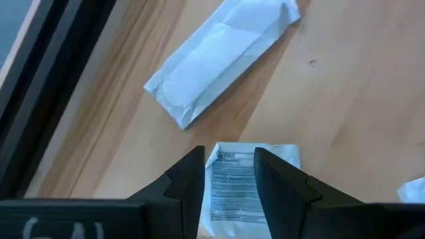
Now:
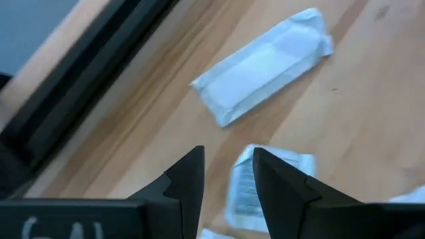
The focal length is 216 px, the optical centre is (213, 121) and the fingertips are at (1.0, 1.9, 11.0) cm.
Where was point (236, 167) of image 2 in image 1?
[206, 170]
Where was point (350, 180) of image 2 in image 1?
[346, 169]
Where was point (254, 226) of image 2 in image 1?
[234, 231]
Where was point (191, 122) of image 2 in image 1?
[151, 128]
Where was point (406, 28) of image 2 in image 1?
out of view
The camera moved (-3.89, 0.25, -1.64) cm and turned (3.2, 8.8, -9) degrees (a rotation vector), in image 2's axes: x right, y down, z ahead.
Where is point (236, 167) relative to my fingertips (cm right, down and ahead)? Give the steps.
In image 1: (206, 170)
Lens distortion: small
Corrected for the turn = (206, 170) rotated by (-3.2, -8.8, 9) degrees = (163, 180)
Parallax in x = 163 - 236 = -73 px
Pixels from centre = 163 - 213 = -50 px
Depth = (focal length × move right - pixels from centre × move ahead) / parallax = (216 × (-3.89) - (-50) × (-1.64)) / (-73) = (-840.24 - 82) / (-73) = -922.24 / (-73) = 12.6 cm
Right of the camera = (x - centre x) × depth / focal length = (236 - 213) × 12.6 / 216 = 1.3 cm
Down from the camera = (y - centre y) × depth / focal length = (167 - 121) × 12.6 / 216 = 2.7 cm
Offset = (right, down, depth) - fingertips = (1.3, 2.7, 12.6) - (1.0, 1.9, 11.0) = (0.3, 0.8, 1.6) cm
If I closed now, would that point be between the fingertips? maybe
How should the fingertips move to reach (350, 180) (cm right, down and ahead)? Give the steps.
In image 1: (346, 169)
Lens distortion: small
Corrected for the turn = (346, 169) rotated by (-3.2, -8.8, 9) degrees = (296, 194)
Parallax in x = 296 - 350 = -54 px
Pixels from centre = 296 - 213 = 83 px
Depth = (focal length × move right - pixels from centre × move ahead) / parallax = (216 × (-3.89) - 83 × (-1.64)) / (-54) = (-840.24 - (-136.12)) / (-54) = -704.12 / (-54) = 13.0 cm
Right of the camera = (x - centre x) × depth / focal length = (350 - 213) × 13.0 / 216 = 8.2 cm
Down from the camera = (y - centre y) × depth / focal length = (180 - 121) × 13.0 / 216 = 3.6 cm
Offset = (right, down, depth) - fingertips = (8.2, 3.6, 13.0) - (1.0, 1.9, 11.0) = (7.2, 1.7, 2.0) cm
If I closed now, would that point be between the fingertips? no
